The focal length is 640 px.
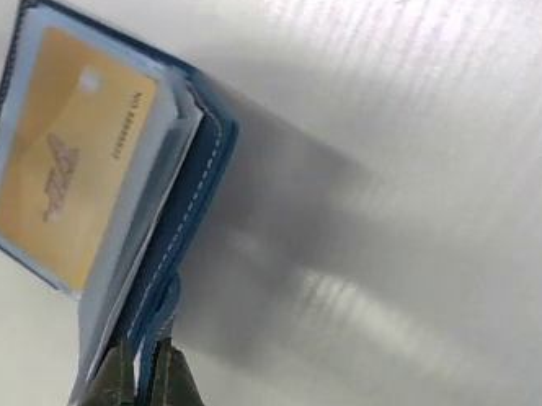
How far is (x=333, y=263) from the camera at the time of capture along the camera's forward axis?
20.5 cm

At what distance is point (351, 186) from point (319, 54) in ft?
0.134

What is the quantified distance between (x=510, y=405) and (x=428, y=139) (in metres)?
0.079

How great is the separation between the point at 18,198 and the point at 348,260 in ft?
0.436

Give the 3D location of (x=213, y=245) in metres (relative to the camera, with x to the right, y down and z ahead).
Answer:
(-0.020, 0.015, 0.222)

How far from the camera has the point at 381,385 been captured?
0.202 m

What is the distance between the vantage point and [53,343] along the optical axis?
0.259 m

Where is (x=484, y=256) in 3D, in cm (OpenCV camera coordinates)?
(5.8, 1.6, 18.7)

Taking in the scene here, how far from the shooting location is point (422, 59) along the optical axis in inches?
7.48

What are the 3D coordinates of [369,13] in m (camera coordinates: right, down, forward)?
(0.027, -0.053, 0.195)

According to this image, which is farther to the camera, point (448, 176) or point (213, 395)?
point (213, 395)

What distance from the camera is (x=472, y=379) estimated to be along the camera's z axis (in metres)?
0.191

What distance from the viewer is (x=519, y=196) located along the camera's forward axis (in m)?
0.182

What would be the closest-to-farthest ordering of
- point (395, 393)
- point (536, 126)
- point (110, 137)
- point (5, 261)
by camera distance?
point (536, 126), point (395, 393), point (110, 137), point (5, 261)

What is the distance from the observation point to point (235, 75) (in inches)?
8.41

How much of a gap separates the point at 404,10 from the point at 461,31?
0.055 ft

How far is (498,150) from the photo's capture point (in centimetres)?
18.4

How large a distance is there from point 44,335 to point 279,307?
11.2cm

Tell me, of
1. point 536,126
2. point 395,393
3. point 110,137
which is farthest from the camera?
point 110,137

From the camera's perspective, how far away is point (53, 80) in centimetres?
23.4

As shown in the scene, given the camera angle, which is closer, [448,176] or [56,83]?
[448,176]

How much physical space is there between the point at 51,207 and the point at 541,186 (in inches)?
6.49
